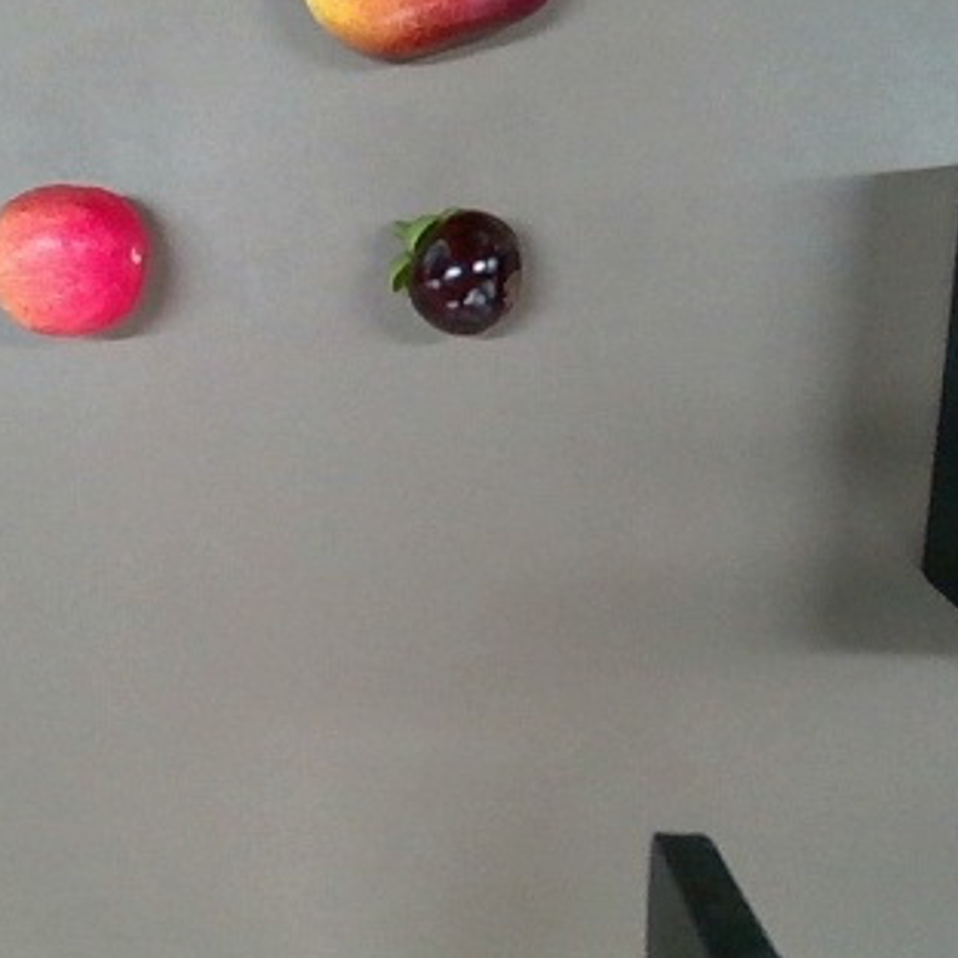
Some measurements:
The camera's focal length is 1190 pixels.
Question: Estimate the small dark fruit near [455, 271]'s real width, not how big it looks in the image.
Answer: about 6.2 cm

